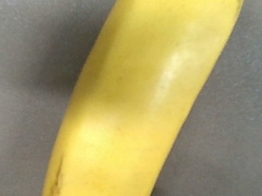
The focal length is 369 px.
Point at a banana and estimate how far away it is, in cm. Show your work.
Location: (138, 133)
Endpoints: (69, 103), (178, 134)
Span in the image = √((178 − 69)² + (134 − 103)²) = 113 px
True span ≈ 3.6 cm
Depth = focal length × true span ÷ span in the image = 369 × 3.6 ÷ 113 = 11.8 cm
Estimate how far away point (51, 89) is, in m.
0.145
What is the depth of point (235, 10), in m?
0.109
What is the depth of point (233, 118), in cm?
14.7
